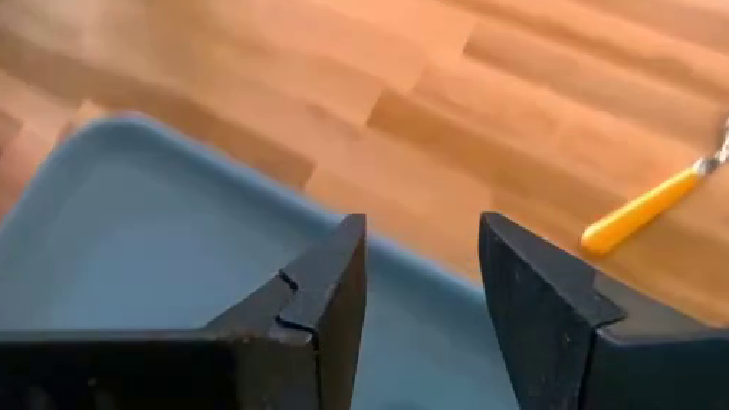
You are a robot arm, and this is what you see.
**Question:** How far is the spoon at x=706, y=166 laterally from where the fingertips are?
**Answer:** Probably 22.7 cm to the right.

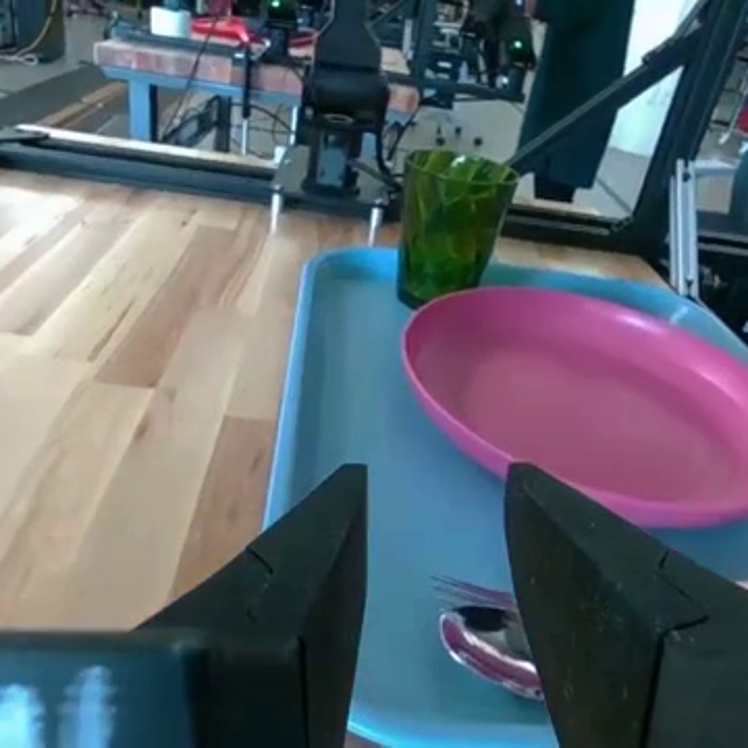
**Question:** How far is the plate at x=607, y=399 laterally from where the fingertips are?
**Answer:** Probably 14.2 cm to the right.

